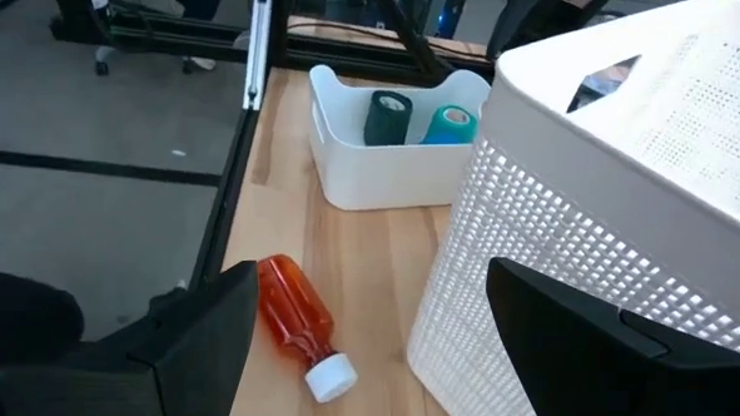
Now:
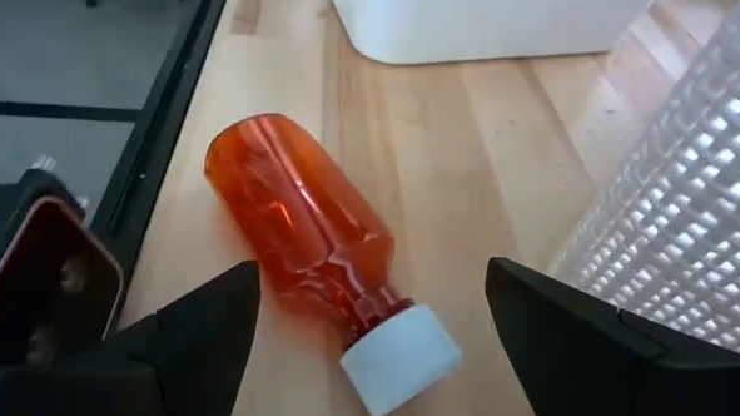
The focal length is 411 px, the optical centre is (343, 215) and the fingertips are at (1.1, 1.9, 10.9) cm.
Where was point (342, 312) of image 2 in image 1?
[307, 356]
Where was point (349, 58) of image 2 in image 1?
[322, 203]
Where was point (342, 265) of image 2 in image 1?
[308, 334]
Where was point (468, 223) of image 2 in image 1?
[375, 315]
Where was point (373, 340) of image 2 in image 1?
[319, 367]
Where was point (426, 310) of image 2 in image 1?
[344, 356]
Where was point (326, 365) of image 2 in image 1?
[297, 381]
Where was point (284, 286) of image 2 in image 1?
[282, 343]
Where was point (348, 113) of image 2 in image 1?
[318, 244]
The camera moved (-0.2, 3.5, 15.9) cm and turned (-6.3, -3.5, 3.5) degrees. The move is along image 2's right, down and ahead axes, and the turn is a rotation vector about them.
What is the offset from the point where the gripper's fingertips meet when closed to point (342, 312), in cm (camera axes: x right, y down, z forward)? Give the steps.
Same point in image 1: (307, 356)
Lens distortion: small
Corrected for the turn = (307, 356) rotated by (6.3, 3.5, -3.5) degrees = (340, 308)
Shift in y = 308 - 312 = -4 px, too small to triangulate
Depth ≈ 11.8 cm
Right of the camera = (x - centre x) · depth / focal length = (342 - 343) · 11.8 / 411 = 0.0 cm
Down from the camera = (y - centre y) · depth / focal length = (312 - 215) · 11.8 / 411 = 2.8 cm
Offset = (right, down, depth) - fingertips = (0.0, 2.8, 11.8) - (1.1, 1.9, 10.9) = (-1.1, 0.9, 0.9) cm
Is that point where the fingertips would close? maybe
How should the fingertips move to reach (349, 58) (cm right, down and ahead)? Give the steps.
Same point in image 1: (322, 203)
Lens distortion: small
Corrected for the turn = (322, 203) rotated by (6.3, 3.5, -3.5) degrees = (345, 158)
Shift in y = 158 - 58 = 100 px
Pixels from centre = 158 - 215 = -57 px
Depth = (focal length · move down - pixels from centre · move ahead) / shift = (411 · 3.5 - (-57) · 15.9) / 100 = (1438.5 - (-906.3)) / 100 = 2344.8 / 100 = 23.4 cm
Right of the camera = (x - centre x) · depth / focal length = (349 - 343) · 23.4 / 411 = 0.3 cm
Down from the camera = (y - centre y) · depth / focal length = (58 - 215) · 23.4 / 411 = -8.9 cm
Offset = (right, down, depth) - fingertips = (0.3, -8.9, 23.4) - (1.1, 1.9, 10.9) = (-0.8, -10.8, 12.5) cm
Is that point where the fingertips would close? no
